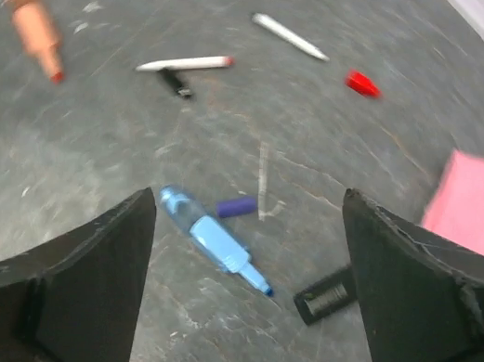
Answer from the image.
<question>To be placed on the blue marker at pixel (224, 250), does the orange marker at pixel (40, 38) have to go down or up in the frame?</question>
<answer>down</answer>
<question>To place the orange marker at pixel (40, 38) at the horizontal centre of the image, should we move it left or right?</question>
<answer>right</answer>
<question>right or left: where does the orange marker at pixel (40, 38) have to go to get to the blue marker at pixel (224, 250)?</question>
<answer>right</answer>
